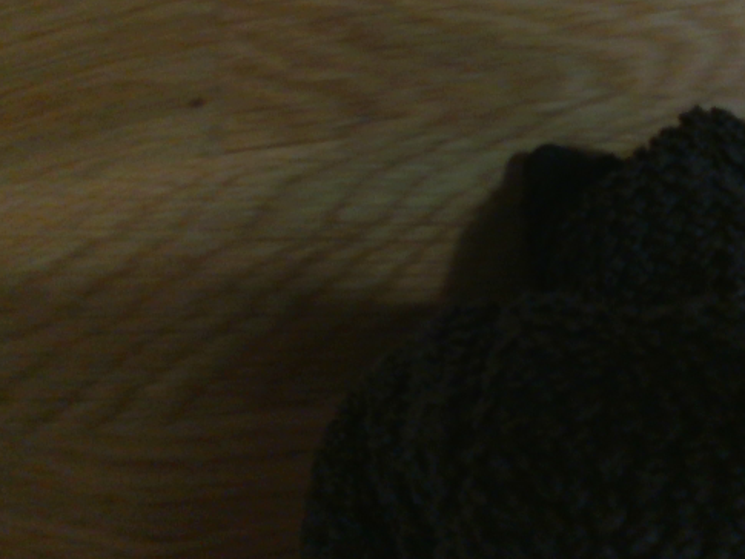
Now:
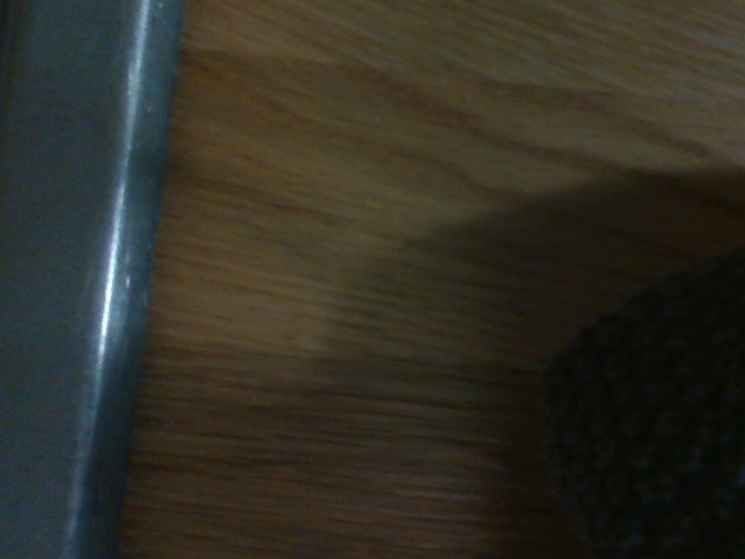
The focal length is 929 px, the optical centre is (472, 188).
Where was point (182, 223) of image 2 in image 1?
out of view
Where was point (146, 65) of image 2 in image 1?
out of view
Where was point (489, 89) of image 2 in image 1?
out of view
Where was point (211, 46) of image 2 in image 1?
out of view
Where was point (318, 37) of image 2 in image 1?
out of view
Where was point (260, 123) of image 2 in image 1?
out of view
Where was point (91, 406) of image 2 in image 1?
out of view
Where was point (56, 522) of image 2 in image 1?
out of view
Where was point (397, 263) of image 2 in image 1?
out of view
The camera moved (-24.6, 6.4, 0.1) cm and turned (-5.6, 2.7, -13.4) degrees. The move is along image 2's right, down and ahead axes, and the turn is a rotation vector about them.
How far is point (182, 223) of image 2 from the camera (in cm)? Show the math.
Match in image 1: out of view, so can't triangulate
Depth ≈ 15.7 cm
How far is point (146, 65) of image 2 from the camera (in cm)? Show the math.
Match in image 1: out of view, so can't triangulate
Depth ≈ 14.9 cm
